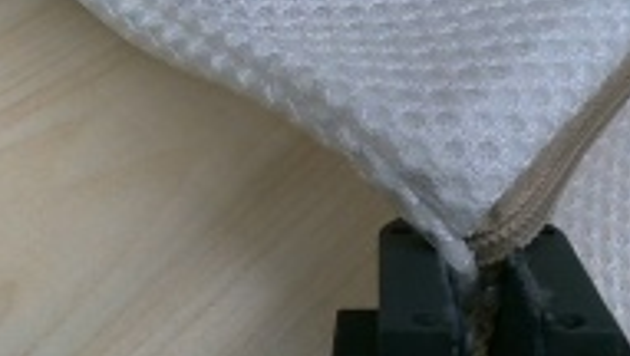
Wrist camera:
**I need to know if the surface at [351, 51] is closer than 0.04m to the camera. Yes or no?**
no

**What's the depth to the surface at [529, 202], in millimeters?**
It's about 92mm away.

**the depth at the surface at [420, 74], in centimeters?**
Its depth is about 9.7cm.

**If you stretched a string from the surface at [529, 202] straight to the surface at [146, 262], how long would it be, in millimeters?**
They're about 77mm apart.

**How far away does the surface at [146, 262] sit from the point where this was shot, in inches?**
5.5in or so.

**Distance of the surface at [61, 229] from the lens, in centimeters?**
It's about 14.3cm away.

